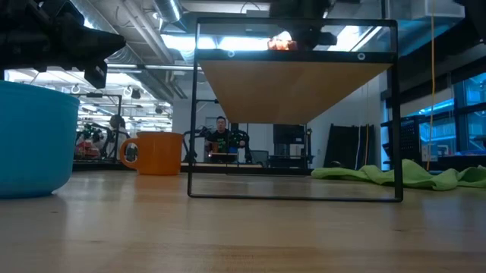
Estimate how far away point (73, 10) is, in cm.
41.0
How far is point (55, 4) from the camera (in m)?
0.38
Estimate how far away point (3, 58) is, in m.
0.37
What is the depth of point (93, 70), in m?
0.41
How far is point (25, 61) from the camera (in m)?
0.38
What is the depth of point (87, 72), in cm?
44.0
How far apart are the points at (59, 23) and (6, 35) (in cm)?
8.4
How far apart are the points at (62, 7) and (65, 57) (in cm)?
7.6
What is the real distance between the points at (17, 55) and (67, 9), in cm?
10.7
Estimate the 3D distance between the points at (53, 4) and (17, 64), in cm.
10.9
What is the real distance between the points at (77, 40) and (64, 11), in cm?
6.9
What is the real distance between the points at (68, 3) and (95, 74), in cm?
11.7
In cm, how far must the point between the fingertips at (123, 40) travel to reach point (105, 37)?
2.4
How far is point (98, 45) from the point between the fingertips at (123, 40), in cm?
3.7
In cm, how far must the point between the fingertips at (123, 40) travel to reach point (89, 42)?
4.6
